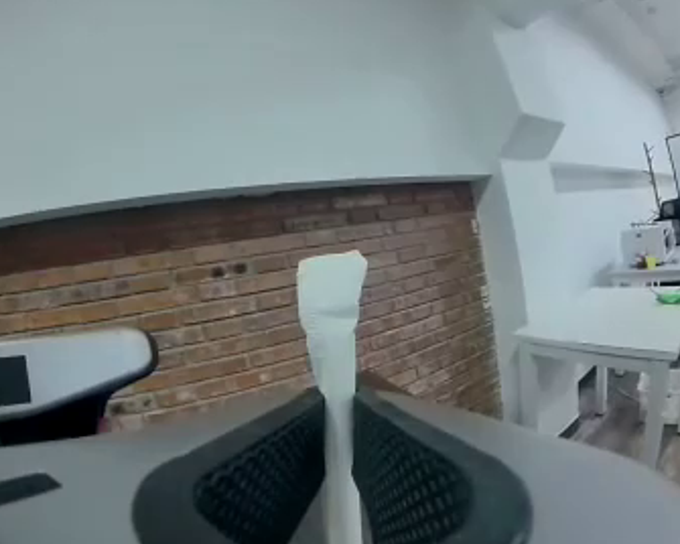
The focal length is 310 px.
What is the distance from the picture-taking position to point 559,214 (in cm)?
124.6

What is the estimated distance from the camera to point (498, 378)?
1.309 meters

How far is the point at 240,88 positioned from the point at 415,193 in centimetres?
72.8

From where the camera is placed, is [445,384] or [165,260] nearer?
[165,260]

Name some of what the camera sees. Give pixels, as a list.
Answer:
- white straw (331, 325)

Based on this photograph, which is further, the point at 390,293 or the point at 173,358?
the point at 390,293

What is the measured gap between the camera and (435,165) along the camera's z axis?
1028 mm

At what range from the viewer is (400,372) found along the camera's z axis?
109.5 centimetres

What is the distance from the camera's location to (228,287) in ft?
2.858

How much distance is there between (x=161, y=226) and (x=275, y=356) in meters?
0.509

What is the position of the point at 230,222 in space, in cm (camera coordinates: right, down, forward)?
(-32.7, -14.5, 87.4)

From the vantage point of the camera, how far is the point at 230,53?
2.436 ft

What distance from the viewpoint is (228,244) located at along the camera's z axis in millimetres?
871

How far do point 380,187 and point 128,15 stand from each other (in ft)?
3.313

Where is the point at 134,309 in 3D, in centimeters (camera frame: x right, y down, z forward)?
(-56.9, 11.5, 76.5)

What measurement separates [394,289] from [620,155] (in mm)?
2346

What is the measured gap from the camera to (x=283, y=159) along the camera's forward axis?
80.9 cm

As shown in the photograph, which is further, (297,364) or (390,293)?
(390,293)
